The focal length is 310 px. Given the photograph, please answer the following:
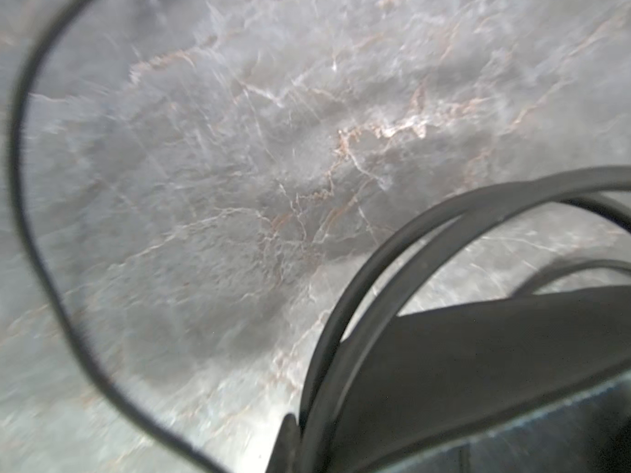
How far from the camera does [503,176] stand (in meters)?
0.134

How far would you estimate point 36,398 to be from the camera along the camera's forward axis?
109 millimetres

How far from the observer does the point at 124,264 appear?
11.3 cm

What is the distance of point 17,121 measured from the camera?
107 millimetres

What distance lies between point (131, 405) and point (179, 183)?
8.2 centimetres

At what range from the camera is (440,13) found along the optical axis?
0.128 m

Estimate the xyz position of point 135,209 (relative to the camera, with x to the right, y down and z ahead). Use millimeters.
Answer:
(-67, -9, 113)

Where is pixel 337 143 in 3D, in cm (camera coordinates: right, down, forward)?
(0.9, -3.4, 12.4)

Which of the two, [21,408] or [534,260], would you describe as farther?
[534,260]

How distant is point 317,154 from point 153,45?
0.227 feet

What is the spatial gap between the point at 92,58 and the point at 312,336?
125mm

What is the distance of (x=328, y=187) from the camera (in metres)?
0.123

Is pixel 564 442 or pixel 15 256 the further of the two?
pixel 564 442

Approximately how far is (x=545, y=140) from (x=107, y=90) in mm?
176

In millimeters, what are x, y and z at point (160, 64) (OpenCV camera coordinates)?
(-57, -58, 114)

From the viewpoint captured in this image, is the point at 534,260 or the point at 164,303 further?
the point at 534,260

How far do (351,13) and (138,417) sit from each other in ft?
0.551

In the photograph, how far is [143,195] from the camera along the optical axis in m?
0.113

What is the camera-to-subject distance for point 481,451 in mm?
136

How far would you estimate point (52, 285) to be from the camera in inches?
4.31

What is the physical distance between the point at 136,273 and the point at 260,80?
3.25 inches
